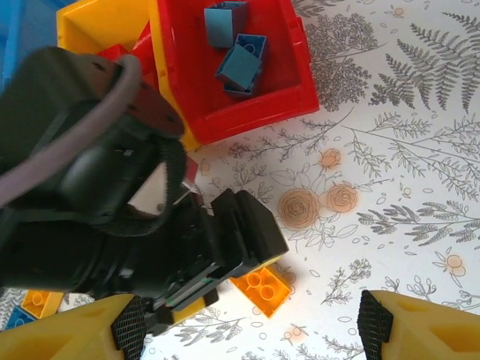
Do I correct left or right to get aligned with the blue brick at (225, 18)?

left

What is the forward (approach-axis) distance from the jaw tips to the blue brick at (225, 18)?

0.319 m

